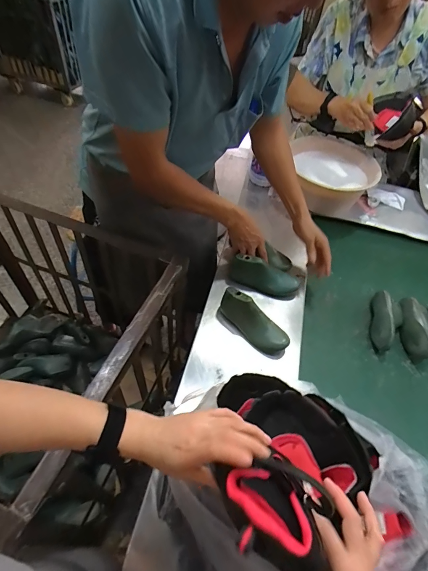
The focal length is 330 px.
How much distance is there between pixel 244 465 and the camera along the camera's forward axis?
0.315 metres

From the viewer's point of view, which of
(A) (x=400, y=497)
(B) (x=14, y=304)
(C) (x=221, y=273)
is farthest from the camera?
(B) (x=14, y=304)

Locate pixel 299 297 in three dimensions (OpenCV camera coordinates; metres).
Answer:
(0.220, 0.032, 0.845)

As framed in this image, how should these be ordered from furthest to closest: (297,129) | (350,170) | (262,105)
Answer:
(297,129) → (350,170) → (262,105)

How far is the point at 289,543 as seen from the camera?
10.80 inches

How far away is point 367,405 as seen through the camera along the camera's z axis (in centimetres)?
74.7

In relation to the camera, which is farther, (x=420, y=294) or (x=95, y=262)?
(x=95, y=262)

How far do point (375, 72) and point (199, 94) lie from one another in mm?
788

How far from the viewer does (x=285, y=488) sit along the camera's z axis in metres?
0.312

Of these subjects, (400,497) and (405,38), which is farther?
(405,38)

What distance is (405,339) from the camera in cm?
83.1

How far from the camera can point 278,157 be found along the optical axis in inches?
32.02

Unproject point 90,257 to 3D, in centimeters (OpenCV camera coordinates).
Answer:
(-40.4, -9.3, 107.6)

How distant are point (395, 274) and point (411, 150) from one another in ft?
1.819

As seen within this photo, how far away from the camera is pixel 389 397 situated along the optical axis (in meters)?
0.745

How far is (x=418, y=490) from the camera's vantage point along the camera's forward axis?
44.1cm

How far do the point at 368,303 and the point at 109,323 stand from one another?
0.923m

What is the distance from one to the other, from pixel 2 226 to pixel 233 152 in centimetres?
164.2

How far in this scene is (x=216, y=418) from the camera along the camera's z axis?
0.381 m

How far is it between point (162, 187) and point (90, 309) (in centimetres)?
109.3

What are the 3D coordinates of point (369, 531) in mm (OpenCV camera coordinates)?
(166, 263, 352)

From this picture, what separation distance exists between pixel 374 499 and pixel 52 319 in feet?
3.969
